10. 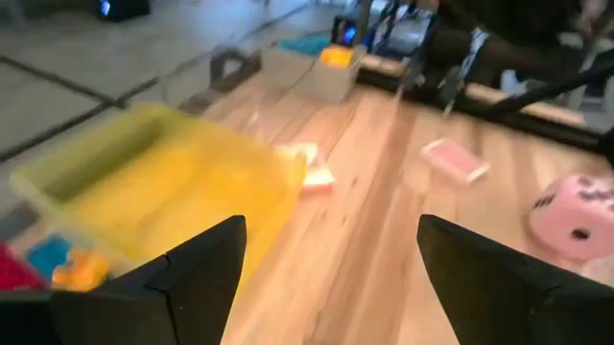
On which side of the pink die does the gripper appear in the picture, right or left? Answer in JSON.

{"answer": "left"}

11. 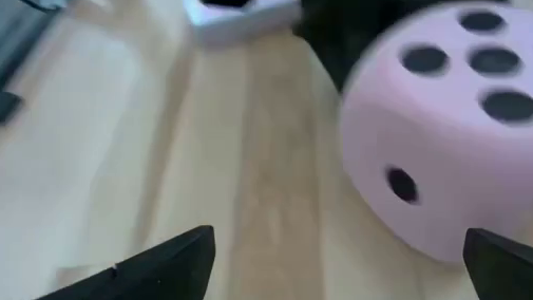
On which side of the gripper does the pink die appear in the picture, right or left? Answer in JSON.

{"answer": "right"}

